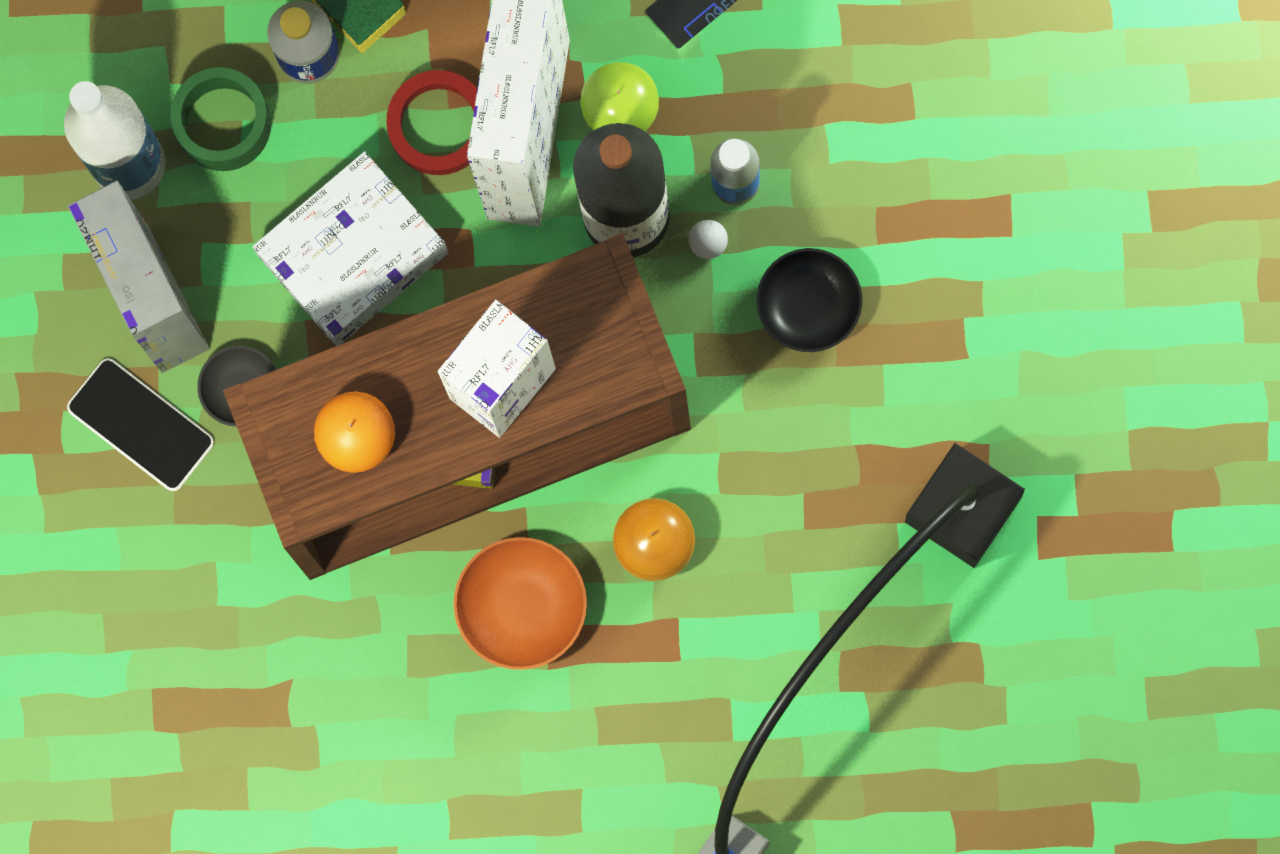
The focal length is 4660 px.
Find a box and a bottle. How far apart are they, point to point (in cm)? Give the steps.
Box: pixel (350, 249), depth ≈ 469.8 cm
Bottle: pixel (303, 42), depth ≈ 467.6 cm
Offset across the image ≈ 21.2 cm
Depth offset = 469.8 - 467.6 = 2.2 cm
Distance = sqrt(offset across the image^2 + depth offset^2) = sqrt(21.2^2 + 2.2^2) = 21.3 cm
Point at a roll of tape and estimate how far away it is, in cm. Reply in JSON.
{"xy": [400, 107], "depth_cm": 475.2}
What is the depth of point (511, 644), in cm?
468.0
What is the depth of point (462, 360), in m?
4.32
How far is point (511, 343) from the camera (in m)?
4.32
